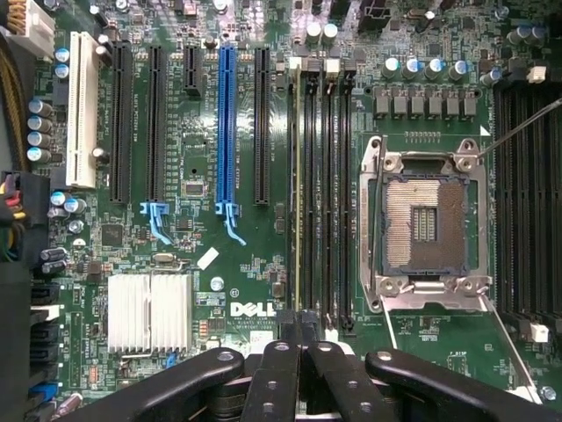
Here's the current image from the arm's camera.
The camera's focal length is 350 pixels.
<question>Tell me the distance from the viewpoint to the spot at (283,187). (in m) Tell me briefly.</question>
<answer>The depth at the spot at (283,187) is 0.203 m.</answer>
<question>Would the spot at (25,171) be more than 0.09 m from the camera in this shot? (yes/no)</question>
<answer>Yes</answer>
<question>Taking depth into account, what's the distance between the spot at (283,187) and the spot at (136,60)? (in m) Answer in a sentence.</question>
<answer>The distance separating the spot at (283,187) and the spot at (136,60) is roughly 0.116 m.</answer>
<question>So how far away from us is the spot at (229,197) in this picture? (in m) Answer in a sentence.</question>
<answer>Looking through the camera, the spot at (229,197) is about 0.194 m away.</answer>
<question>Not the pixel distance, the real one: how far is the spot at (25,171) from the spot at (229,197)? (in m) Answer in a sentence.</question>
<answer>A straight line from the spot at (25,171) to the spot at (229,197) would be 0.118 m long.</answer>
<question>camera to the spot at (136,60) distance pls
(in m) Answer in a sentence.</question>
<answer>The estimated depth of the spot at (136,60) from the camera is 0.204 m.</answer>
